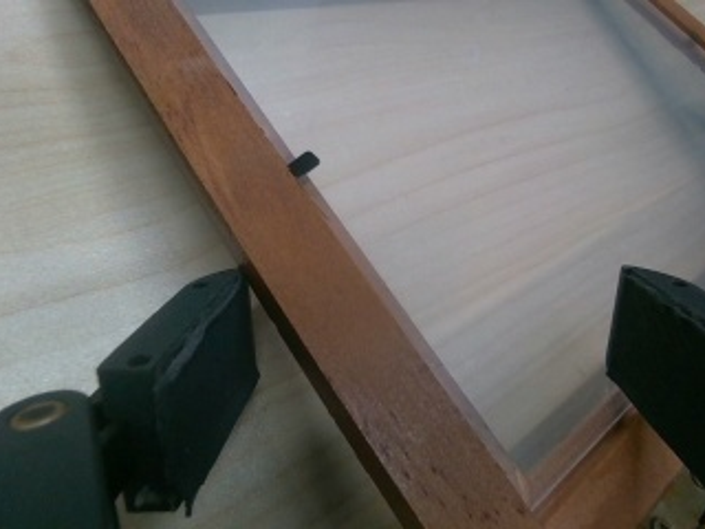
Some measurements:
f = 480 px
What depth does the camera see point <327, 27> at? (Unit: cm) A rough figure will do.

17 centimeters.

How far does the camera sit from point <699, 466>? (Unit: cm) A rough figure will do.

7 centimeters.

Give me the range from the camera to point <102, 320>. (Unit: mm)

106 millimeters.

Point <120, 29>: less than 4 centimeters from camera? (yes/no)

No.

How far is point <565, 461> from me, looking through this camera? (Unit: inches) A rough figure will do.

3 inches.

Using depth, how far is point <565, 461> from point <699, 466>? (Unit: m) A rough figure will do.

0.02 meters.

